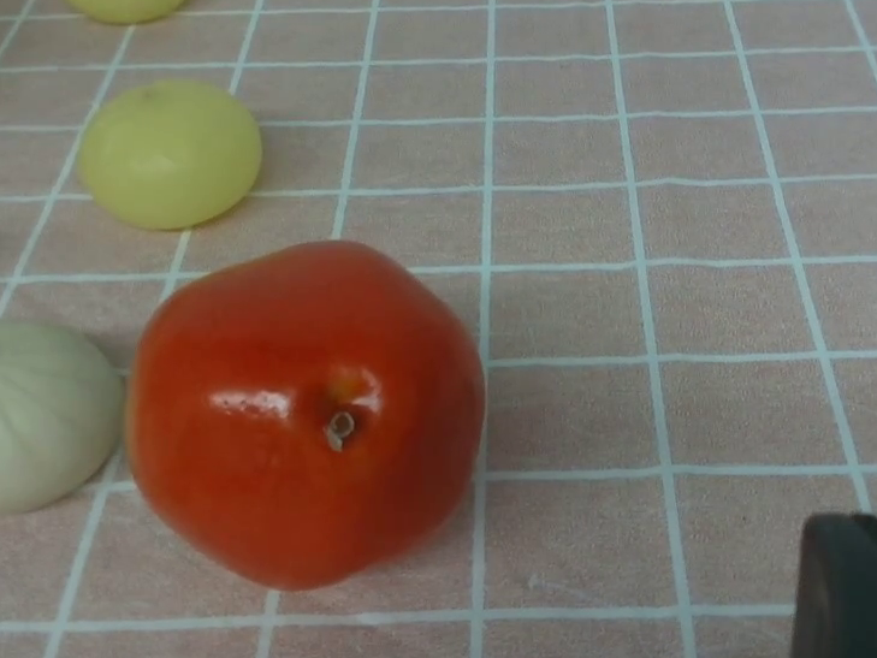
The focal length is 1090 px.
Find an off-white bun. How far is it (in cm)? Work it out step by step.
Location: (11, 415)
Opposite edges: (7, 514), (14, 320)
Apparent size = √((14 − 7)² + (514 − 320)²) = 194 px
Physical size ≈ 4.9 cm
Distance from the camera = focal length × physical size ÷ apparent size = 1090 × 4.9 ÷ 194 = 27.5 cm
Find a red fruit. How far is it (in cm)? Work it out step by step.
Location: (306, 413)
Opposite edges: (135, 475), (476, 359)
Apparent size = √((476 − 135)² + (475 − 359)²) = 360 px
Physical size ≈ 7.6 cm
Distance from the camera = focal length × physical size ÷ apparent size = 1090 × 7.6 ÷ 360 = 23.0 cm
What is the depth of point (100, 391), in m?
0.283
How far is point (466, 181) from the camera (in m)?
0.378
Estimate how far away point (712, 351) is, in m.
0.320
